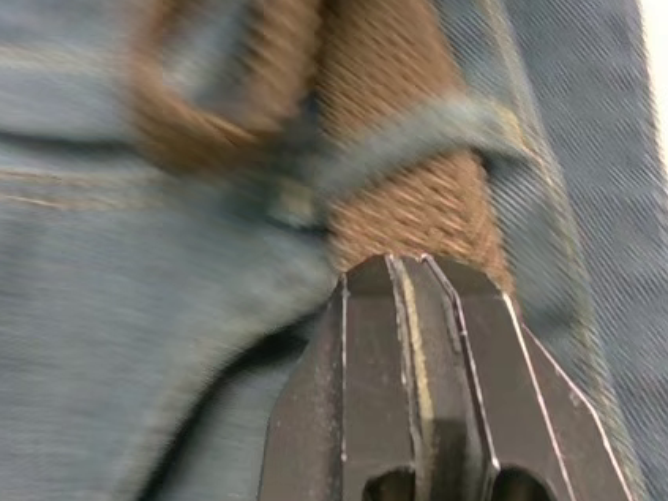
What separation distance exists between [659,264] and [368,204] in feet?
0.19

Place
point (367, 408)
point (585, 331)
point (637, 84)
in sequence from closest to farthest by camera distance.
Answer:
point (367, 408) → point (585, 331) → point (637, 84)

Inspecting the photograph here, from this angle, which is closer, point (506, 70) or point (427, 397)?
point (427, 397)

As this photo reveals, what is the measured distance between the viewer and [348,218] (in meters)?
0.10

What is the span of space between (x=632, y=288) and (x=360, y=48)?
6.4 centimetres

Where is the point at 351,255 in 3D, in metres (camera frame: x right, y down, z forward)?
(0.003, 0.001, 0.098)

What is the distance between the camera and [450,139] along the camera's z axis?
3.93 inches

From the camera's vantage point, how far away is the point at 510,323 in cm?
6.8

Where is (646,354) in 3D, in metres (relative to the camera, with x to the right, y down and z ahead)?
(0.054, 0.018, 0.104)

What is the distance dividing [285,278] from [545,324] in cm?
4.4

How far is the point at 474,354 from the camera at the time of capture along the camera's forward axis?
6.4cm

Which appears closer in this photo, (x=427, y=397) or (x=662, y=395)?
(x=427, y=397)

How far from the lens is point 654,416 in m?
0.10

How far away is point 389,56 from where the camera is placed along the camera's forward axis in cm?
10.6

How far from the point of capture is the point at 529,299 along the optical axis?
0.10 metres

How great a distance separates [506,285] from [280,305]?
1.47 inches

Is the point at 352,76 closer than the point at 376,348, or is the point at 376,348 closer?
the point at 376,348

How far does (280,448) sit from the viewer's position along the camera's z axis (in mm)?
59

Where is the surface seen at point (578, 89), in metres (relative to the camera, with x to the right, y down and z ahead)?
(0.052, -0.034, 0.130)

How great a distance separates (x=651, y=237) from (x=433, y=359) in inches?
2.83

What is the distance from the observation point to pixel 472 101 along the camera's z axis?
10.7 cm

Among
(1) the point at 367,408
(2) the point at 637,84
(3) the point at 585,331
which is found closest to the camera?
(1) the point at 367,408
